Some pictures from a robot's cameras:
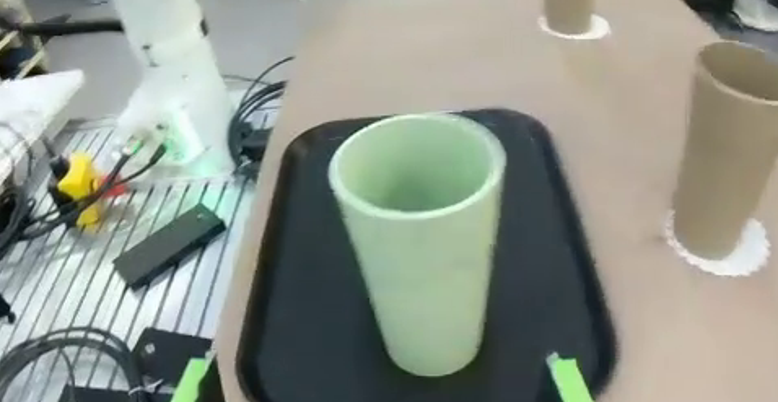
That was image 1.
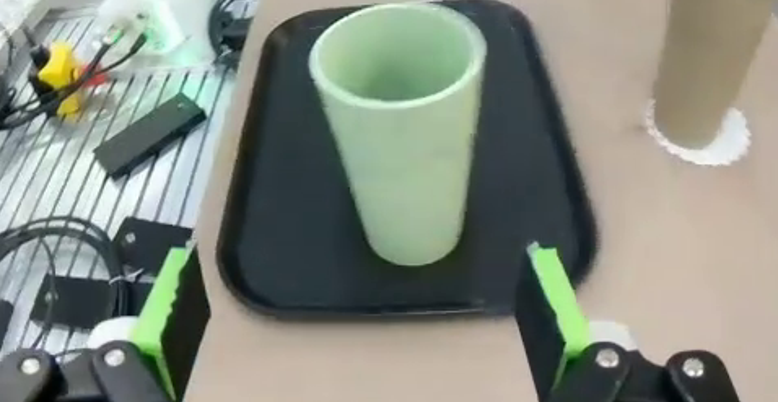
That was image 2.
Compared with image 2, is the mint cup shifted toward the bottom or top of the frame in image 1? bottom
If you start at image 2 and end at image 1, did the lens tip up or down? up
